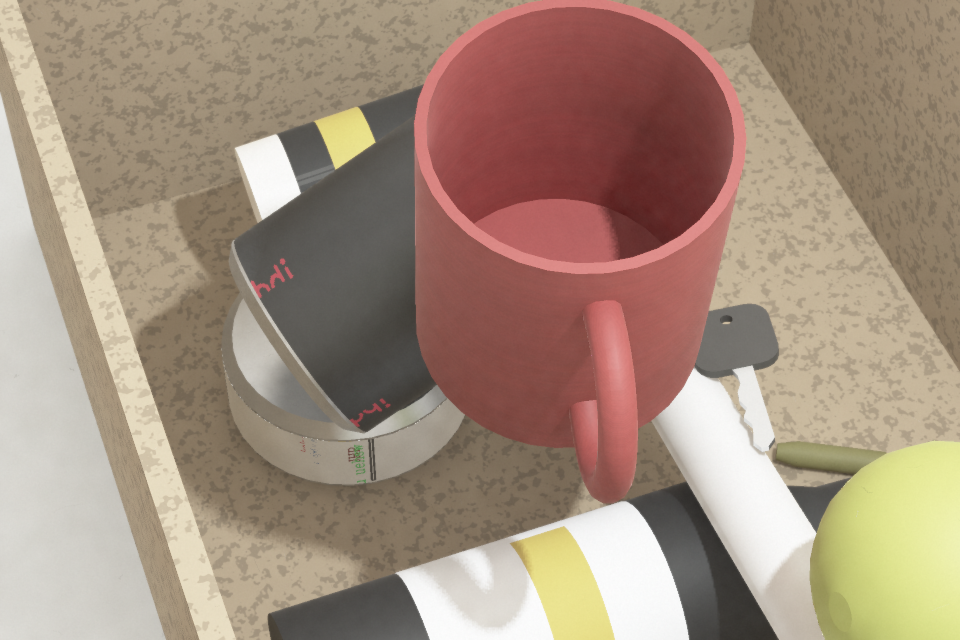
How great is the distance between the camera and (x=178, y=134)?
774mm

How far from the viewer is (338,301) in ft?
2.072

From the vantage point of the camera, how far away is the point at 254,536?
705 millimetres

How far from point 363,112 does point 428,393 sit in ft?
0.331

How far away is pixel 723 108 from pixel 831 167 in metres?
0.282

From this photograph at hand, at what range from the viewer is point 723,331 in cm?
65.9

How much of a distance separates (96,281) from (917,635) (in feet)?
0.752

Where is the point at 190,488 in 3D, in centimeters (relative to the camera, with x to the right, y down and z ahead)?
(-9.8, 5.7, 71.6)

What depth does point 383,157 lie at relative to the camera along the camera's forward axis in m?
0.644

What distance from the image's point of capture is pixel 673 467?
0.722m

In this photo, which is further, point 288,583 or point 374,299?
point 288,583

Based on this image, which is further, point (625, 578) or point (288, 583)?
point (288, 583)

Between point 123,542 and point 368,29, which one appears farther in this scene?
point 368,29

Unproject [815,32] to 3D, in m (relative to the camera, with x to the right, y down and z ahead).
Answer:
(0.125, -0.107, 0.785)

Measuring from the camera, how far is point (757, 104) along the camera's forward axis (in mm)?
829

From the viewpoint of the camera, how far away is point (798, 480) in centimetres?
71.9

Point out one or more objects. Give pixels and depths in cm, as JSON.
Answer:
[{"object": "mug", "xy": [574, 183], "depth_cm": 61.6}]

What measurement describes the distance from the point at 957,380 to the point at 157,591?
0.961 ft
